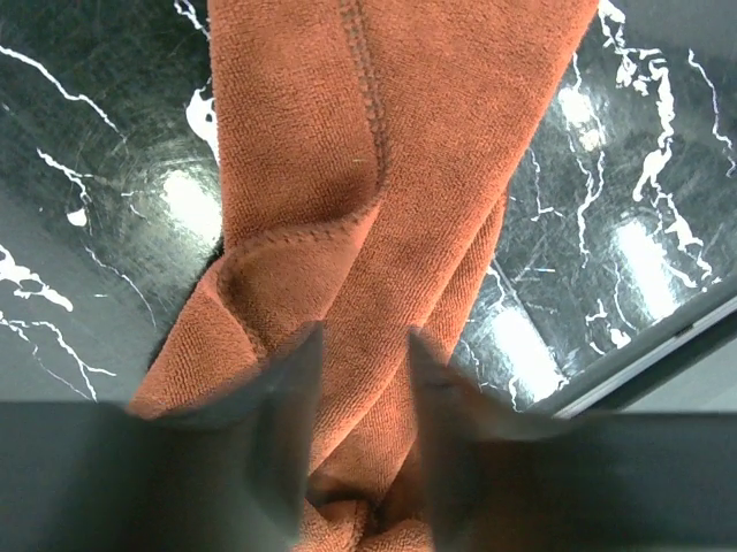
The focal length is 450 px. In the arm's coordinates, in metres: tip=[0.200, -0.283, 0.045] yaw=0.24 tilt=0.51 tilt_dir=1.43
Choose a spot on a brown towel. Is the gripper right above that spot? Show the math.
Brown towel: pixel (377, 120)
Going straight down, the gripper lands at: (352, 307)
Gap right in the picture ≈ 0.008 m
Gap up in the picture ≈ 0.068 m
Picture right, in the arm's axes = (cos(yaw), sin(yaw)) = (cos(0.24), sin(0.24)) = (0.971, 0.238)
Picture up, in the arm's axes = (-sin(yaw), cos(yaw)) = (-0.238, 0.971)
Move = gap right · picture right + gap up · picture up = 0.008 · (0.971, 0.238) + 0.068 · (-0.238, 0.971) = (-0.008, 0.068) m
Goal = tip + move = (0.200, -0.283) + (-0.008, 0.068) = (0.192, -0.215) m
Distance to move = √((-0.008)² + 0.068²) = 0.068 m
Lined up (within 0.02 m)? 0.068 ≥ 0.02, so no
